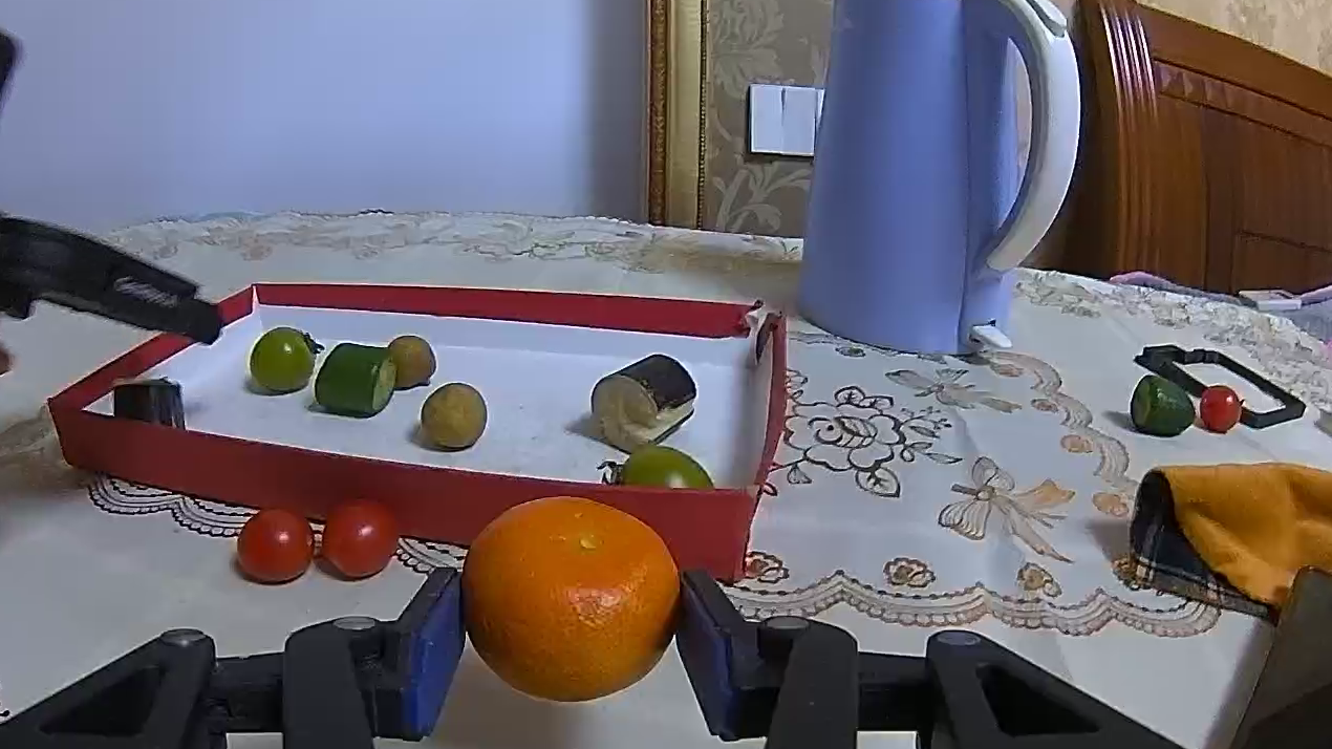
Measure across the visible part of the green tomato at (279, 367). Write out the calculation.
Physical size: about 3.6 cm
Edges: (270, 394), (294, 328)
Size in the image = sqrt((294 - 270)^2 + (394 - 328)^2) = 70 px
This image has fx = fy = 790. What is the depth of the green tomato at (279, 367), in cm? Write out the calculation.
Distance from the camera = focal length * physical size / size in the image = 790 * 3.6 / 70 = 40.6 cm
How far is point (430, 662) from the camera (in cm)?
10.4
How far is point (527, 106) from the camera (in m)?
1.044
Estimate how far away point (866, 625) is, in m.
0.229
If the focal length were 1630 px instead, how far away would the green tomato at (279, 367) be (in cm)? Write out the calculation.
Distance from the camera = focal length * physical size / size in the image = 1630 * 3.6 / 70 = 83.8 cm
